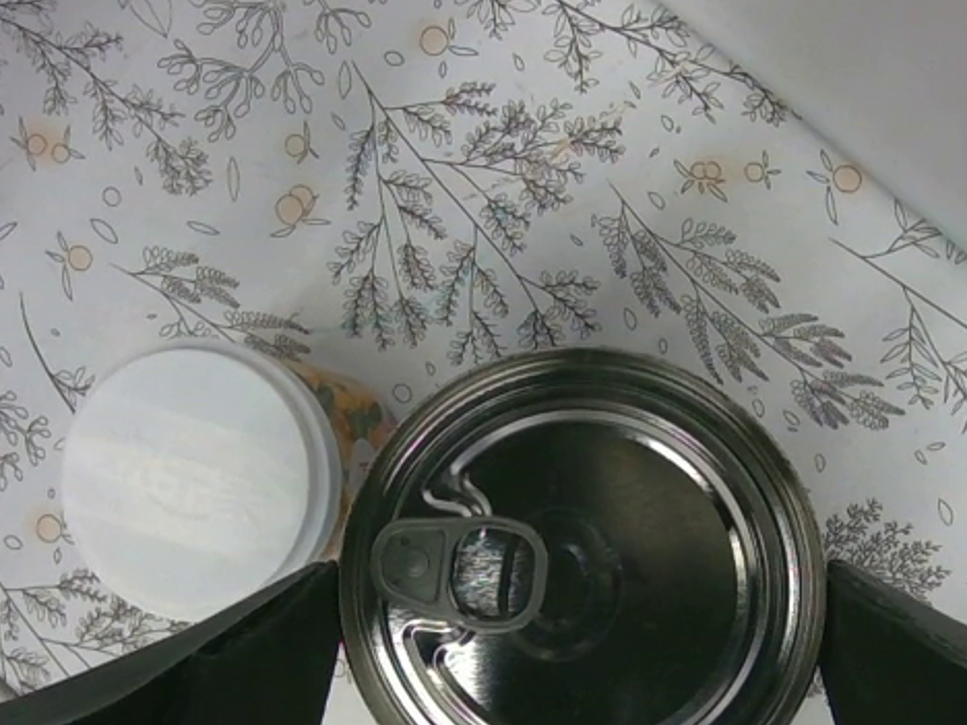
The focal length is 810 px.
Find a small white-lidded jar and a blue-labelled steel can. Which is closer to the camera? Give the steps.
Small white-lidded jar: pixel (193, 476), depth ≈ 18.3 cm
Blue-labelled steel can: pixel (585, 593), depth ≈ 14.3 cm
Compare the depths: 14.3 < 18.3
Closer: blue-labelled steel can
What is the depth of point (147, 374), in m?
0.18
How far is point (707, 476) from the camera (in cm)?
13.9
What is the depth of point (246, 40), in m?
0.26
